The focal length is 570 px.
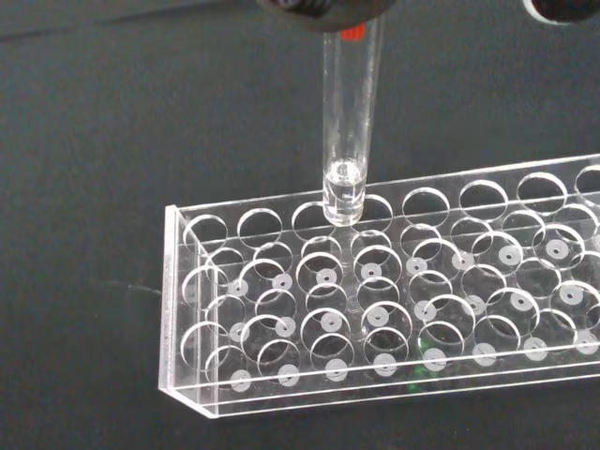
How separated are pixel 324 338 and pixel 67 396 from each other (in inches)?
5.27

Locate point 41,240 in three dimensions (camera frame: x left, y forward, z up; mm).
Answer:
(151, 336, -8)

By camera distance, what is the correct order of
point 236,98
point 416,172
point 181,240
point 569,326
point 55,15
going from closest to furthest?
1. point 181,240
2. point 569,326
3. point 416,172
4. point 236,98
5. point 55,15

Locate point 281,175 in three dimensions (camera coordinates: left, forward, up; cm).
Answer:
(1.2, 33.8, 3.0)

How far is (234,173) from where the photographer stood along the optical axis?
0.34 m

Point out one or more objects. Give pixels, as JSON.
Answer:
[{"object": "rack", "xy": [394, 301]}, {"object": "test tube", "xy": [347, 121]}]

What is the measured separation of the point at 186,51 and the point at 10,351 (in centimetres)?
21.7

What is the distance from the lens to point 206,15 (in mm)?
403

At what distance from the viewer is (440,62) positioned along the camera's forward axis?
363mm

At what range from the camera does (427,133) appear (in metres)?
0.34

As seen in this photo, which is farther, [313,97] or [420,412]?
[313,97]

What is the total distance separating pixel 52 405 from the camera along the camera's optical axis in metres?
0.29

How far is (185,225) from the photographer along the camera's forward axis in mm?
255

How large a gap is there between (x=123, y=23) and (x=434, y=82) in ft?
0.72

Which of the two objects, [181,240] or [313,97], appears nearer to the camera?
[181,240]

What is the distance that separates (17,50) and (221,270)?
241mm

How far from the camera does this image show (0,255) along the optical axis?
33.4cm

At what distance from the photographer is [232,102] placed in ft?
1.20
